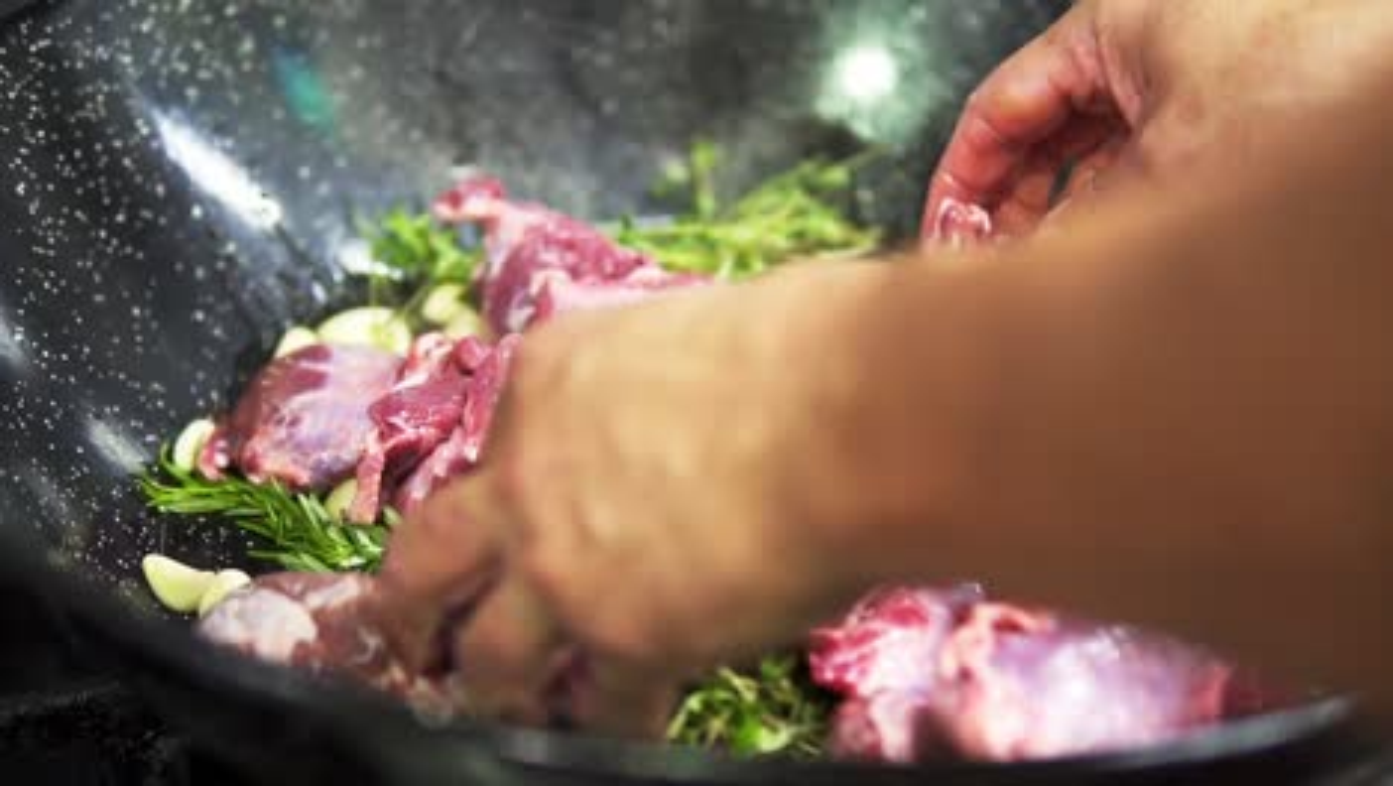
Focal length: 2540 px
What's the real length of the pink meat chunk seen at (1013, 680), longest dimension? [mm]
roughly 100 mm
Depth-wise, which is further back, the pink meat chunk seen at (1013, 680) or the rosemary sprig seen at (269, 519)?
the rosemary sprig
